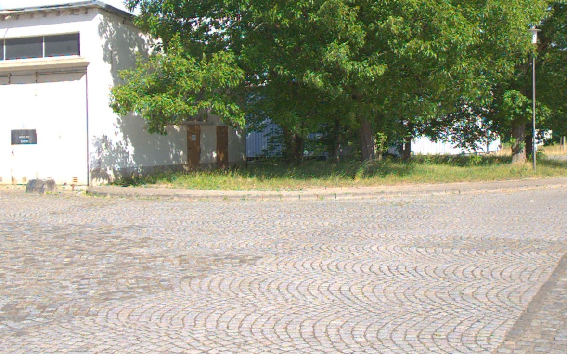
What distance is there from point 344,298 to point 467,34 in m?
14.7

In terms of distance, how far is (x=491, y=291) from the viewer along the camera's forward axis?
25.2 ft

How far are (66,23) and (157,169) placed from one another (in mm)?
5709

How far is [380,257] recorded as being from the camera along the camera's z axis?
10100 millimetres

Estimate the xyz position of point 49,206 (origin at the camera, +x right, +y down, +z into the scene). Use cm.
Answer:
(-588, 69, 2003)

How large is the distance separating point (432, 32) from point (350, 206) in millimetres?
5705

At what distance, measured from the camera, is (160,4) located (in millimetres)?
23036

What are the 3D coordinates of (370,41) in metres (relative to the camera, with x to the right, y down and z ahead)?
(2.46, -3.66, 21.75)

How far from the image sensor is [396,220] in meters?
14.6

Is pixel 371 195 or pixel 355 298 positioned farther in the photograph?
pixel 371 195

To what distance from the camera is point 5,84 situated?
27025mm

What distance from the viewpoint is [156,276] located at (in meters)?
9.02

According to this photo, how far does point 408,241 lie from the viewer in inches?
449

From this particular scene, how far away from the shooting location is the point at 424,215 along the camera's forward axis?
1522 centimetres

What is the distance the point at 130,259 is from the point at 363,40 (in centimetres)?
1558

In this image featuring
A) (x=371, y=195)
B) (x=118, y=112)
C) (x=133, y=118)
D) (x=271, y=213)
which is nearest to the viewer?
(x=271, y=213)

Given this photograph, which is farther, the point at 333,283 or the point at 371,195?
the point at 371,195

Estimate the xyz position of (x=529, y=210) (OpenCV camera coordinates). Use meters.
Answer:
(5.03, 0.66, 15.73)

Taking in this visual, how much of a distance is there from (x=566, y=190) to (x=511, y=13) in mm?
5119

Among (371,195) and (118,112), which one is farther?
(118,112)

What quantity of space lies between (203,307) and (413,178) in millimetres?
18531

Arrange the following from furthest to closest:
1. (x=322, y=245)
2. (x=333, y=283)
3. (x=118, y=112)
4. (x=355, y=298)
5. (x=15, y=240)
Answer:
1. (x=118, y=112)
2. (x=15, y=240)
3. (x=322, y=245)
4. (x=333, y=283)
5. (x=355, y=298)

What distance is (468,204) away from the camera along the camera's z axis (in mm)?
17765
